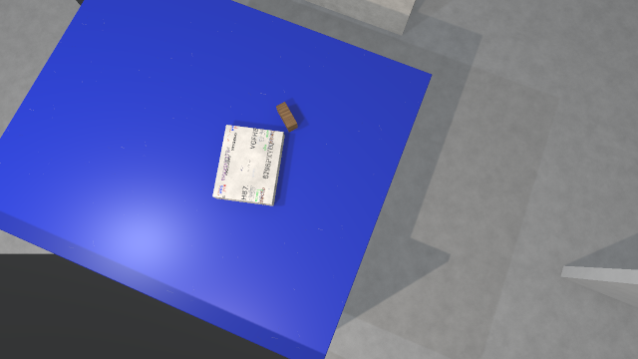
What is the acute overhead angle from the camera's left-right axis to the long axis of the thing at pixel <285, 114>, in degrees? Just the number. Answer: 61
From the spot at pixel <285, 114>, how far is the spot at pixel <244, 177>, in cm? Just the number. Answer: 19.2
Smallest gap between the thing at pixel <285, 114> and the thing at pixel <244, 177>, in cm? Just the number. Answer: 1.5
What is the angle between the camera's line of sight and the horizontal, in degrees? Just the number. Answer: 79
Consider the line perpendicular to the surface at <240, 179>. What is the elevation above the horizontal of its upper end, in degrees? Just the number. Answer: 90
